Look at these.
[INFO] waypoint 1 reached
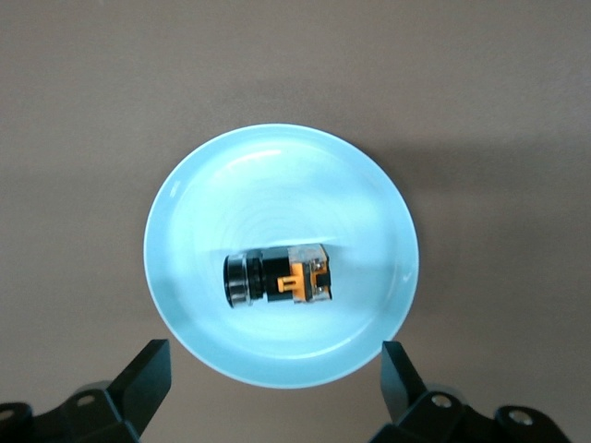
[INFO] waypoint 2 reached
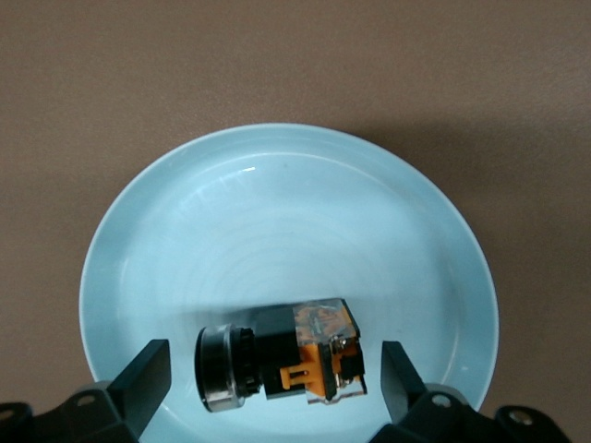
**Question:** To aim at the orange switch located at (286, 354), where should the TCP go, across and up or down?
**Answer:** Shift it 0.6 centimeters to the right and 1.3 centimeters up.

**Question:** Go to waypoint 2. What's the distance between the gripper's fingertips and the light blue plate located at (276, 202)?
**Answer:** Approximately 7.3 centimeters.

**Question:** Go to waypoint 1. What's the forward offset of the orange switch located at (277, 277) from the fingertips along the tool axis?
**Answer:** Roughly 5.9 centimeters ahead of the tips.

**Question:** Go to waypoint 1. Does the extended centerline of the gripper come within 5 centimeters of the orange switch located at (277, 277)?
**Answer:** yes

